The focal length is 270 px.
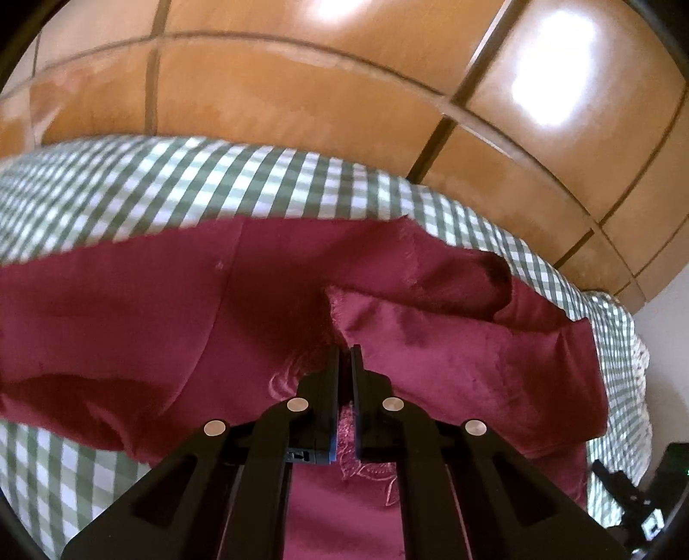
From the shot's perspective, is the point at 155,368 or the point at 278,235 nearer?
the point at 155,368

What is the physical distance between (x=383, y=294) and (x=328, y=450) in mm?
133

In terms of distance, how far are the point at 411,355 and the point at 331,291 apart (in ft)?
0.225

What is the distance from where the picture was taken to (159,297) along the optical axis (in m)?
0.141

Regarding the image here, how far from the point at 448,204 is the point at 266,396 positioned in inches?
12.46

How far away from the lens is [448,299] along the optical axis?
0.211 m

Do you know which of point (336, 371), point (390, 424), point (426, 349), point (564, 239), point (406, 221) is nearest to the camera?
point (390, 424)

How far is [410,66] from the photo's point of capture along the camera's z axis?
0.214 m

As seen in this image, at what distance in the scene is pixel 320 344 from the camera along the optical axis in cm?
15.6

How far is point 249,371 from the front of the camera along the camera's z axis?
5.36 inches

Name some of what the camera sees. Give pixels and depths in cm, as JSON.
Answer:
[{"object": "green-and-white checked bedspread", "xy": [215, 190], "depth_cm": 21.9}]

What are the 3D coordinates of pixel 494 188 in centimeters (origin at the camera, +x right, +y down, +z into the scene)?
(21.9, -14.3, 33.1)

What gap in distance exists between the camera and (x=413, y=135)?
0.939 feet

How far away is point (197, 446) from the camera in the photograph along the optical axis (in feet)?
0.187

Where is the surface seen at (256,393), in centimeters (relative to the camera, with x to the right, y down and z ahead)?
(-4.9, 5.9, 13.1)

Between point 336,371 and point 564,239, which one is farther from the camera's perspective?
point 564,239

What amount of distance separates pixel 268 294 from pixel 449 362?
0.449 feet

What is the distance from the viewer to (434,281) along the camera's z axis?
218 mm
